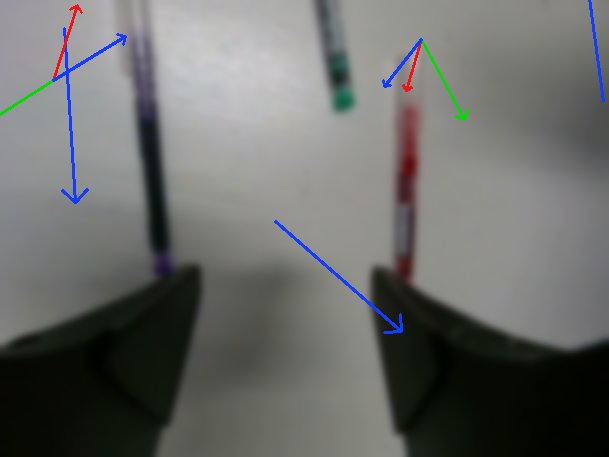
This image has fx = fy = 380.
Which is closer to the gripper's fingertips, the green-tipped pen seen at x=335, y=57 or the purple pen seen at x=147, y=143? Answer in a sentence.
The purple pen sits closer.
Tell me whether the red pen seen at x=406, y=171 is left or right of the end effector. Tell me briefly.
From what I can see, right.
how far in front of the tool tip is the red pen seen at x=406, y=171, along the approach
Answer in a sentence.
That'd be 8 cm.
